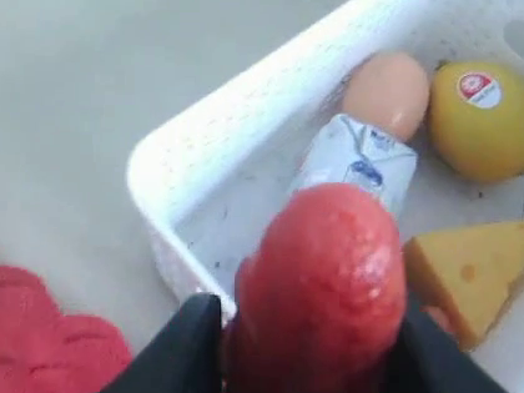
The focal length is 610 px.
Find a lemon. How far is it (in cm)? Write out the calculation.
Location: (485, 121)
Edges: (487, 63), (487, 182)
Apparent size = 182 - 63 = 119 px
Physical size: about 6.0 cm
Distance from the camera = focal length * physical size / apparent size = 610 * 6.0 / 119 = 30.8 cm
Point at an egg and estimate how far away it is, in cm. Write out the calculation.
Location: (388, 92)
Edges: (354, 72), (426, 108)
Apparent size = sqrt((426 - 354)^2 + (108 - 72)^2) = 80 px
Physical size: about 4.0 cm
Distance from the camera = focal length * physical size / apparent size = 610 * 4.0 / 80 = 30.5 cm
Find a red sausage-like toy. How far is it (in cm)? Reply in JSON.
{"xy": [318, 281], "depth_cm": 8.3}
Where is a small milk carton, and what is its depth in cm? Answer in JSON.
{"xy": [357, 162], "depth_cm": 26.4}
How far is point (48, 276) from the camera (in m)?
0.268
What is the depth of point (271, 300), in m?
0.088
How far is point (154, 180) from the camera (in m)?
0.221
